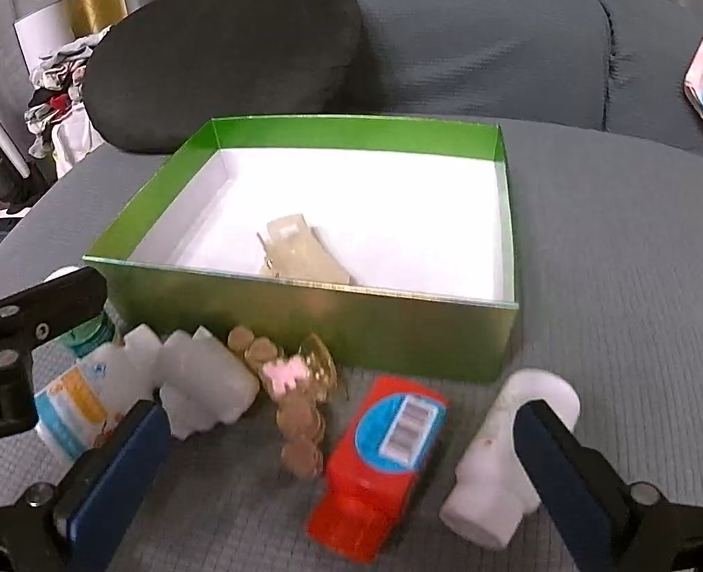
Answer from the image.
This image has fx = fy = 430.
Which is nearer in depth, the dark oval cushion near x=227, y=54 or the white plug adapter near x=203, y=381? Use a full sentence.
From the camera's viewpoint, the closer of the dark oval cushion near x=227, y=54 and the white plug adapter near x=203, y=381 is the white plug adapter.
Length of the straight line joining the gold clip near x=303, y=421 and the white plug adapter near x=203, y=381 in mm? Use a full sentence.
As the crow flies, the gold clip near x=303, y=421 to the white plug adapter near x=203, y=381 is 55 millimetres.
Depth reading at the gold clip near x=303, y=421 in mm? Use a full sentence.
The range from the camera to the gold clip near x=303, y=421 is 203 millimetres.
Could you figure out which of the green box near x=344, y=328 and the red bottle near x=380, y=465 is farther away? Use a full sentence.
Of the two, the green box near x=344, y=328 and the red bottle near x=380, y=465, the farther is the green box.
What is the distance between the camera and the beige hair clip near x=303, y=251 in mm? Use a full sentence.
The distance from the camera to the beige hair clip near x=303, y=251 comes out to 296 millimetres.
